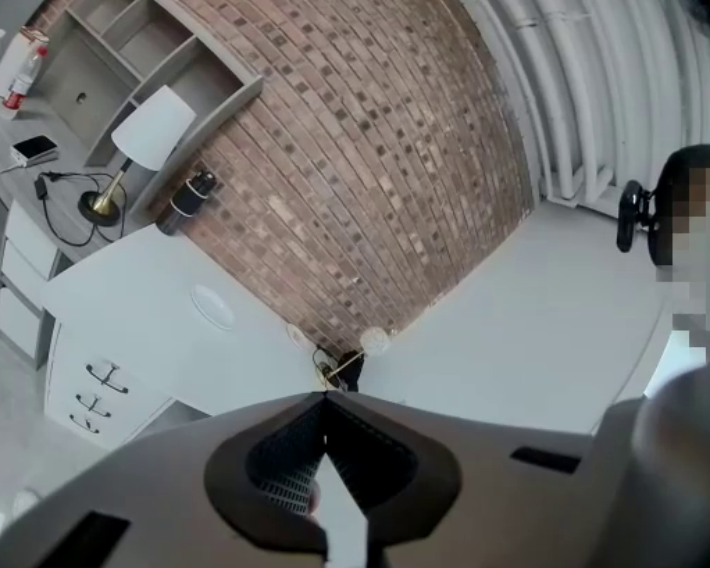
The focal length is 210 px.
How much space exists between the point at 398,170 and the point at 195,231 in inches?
33.74

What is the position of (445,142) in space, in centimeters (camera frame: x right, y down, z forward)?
(43.7, -65.7, 86.5)

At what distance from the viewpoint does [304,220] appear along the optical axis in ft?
2.605

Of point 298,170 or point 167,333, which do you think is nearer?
point 167,333

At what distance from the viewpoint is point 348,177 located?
0.783 m

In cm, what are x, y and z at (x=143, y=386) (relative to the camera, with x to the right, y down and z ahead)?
(-44.2, 22.1, 28.4)

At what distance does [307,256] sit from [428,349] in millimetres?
864

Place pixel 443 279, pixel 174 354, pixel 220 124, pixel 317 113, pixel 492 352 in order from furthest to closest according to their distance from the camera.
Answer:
1. pixel 443 279
2. pixel 492 352
3. pixel 317 113
4. pixel 220 124
5. pixel 174 354

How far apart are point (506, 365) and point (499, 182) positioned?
1021 millimetres

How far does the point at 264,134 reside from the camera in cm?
60.3

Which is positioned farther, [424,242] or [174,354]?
[424,242]

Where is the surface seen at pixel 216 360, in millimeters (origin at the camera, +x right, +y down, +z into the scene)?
(-338, 190, 429)

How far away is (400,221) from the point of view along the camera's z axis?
96.1cm

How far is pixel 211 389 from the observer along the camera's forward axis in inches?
14.36

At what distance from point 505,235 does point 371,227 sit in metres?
1.030

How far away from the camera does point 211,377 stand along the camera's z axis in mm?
386

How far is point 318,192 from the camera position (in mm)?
767

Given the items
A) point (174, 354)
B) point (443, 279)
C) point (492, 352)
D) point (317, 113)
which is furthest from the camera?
point (443, 279)

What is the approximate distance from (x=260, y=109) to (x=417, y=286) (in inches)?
43.43

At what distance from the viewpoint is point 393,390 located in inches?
44.29

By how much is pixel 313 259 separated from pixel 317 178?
328 millimetres

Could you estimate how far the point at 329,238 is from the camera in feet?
2.846

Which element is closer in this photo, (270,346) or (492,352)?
(270,346)
